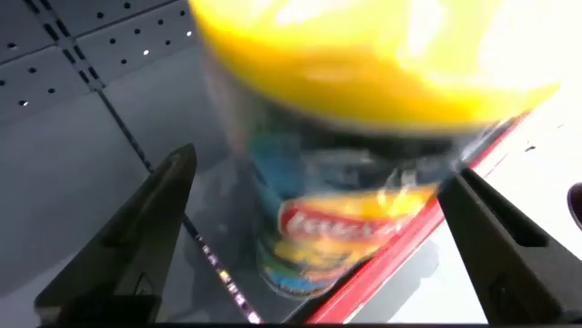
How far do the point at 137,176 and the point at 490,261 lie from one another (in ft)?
0.829

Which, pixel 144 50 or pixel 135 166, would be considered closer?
pixel 135 166

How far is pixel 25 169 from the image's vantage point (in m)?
0.253

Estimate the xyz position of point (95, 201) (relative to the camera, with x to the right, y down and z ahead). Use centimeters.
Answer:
(-15.7, 2.6, 24.2)

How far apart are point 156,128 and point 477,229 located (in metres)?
0.268

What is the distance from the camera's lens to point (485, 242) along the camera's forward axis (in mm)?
90

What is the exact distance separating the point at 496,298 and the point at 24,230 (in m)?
0.298

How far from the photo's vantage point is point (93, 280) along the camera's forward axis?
6.7 cm

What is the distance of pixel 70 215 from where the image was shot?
236 mm

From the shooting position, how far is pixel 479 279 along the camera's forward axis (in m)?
0.092

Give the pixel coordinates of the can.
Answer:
[345, 228]

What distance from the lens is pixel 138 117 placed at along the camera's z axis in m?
0.285

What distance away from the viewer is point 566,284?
0.069 meters

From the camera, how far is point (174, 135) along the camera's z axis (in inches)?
10.91

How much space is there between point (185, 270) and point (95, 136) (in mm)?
155

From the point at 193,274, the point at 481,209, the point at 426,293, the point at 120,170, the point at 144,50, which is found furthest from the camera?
the point at 426,293

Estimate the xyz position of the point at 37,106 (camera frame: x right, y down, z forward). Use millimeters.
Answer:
(-236, -59, 280)

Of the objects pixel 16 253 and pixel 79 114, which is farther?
pixel 79 114
